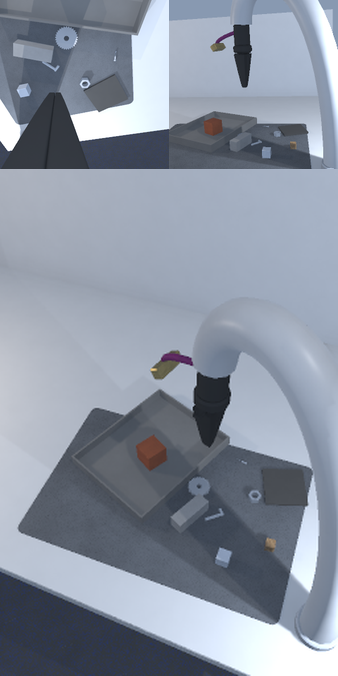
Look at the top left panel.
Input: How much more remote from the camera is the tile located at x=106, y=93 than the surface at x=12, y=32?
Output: Roughly 11.4 centimetres farther from the camera.
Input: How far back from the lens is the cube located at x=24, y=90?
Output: Somewhere near 36.1 centimetres.
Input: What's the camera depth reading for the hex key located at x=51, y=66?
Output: Roughly 35.7 centimetres from the viewpoint.
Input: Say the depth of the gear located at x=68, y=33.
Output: The depth is 31.7 centimetres.
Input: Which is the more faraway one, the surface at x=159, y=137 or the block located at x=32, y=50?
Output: It would be the surface at x=159, y=137.
